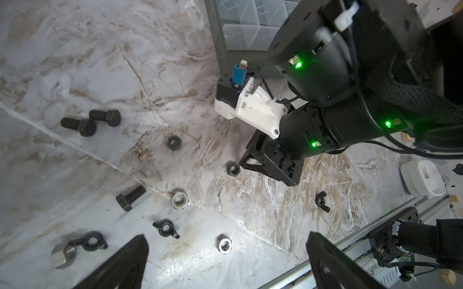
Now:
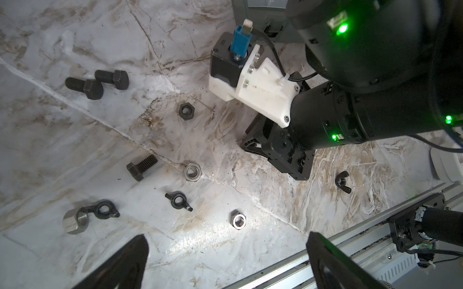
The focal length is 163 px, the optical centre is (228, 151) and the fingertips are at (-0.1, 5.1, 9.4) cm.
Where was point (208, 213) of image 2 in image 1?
[195, 239]
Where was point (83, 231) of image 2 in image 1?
[70, 264]
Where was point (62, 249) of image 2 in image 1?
[47, 285]
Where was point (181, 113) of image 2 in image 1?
[169, 145]
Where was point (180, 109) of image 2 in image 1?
[168, 141]
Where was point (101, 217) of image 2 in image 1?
[89, 249]
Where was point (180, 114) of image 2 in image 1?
[168, 145]
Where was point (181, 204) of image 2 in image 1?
[168, 231]
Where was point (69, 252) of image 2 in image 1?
[55, 287]
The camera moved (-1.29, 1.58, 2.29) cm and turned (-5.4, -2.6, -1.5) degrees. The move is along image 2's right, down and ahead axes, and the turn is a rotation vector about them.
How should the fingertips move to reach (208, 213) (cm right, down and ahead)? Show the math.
In image 1: (195, 239)
Lens distortion: small
Without the rotation = (195, 239) rotated by (5.4, 2.6, 1.5) degrees = (202, 219)
Disparity in x = 202 - 208 = -6 px, too small to triangulate
Estimated depth ≈ 24.2 cm
Right of the camera ≈ -3.0 cm
Down from the camera ≈ 8.5 cm
Offset = (right, down, depth) - fingertips = (-3.0, 8.5, 24.2) - (-0.1, 5.1, 9.4) = (-2.9, 3.4, 14.8) cm
Between the fingers? no
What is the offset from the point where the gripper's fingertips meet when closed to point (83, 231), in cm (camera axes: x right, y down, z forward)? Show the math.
In image 1: (70, 264)
Lens distortion: small
Without the rotation = (70, 264) rotated by (5.4, 2.6, 1.5) degrees = (89, 235)
Disparity in x = 89 - 83 = 6 px, too small to triangulate
Estimated depth ≈ 18.7 cm
Right of the camera ≈ -16.8 cm
Down from the camera ≈ 8.5 cm
Offset = (right, down, depth) - fingertips = (-16.8, 8.5, 18.7) - (-0.1, 5.1, 9.4) = (-16.7, 3.4, 9.3) cm
Between the fingers? no
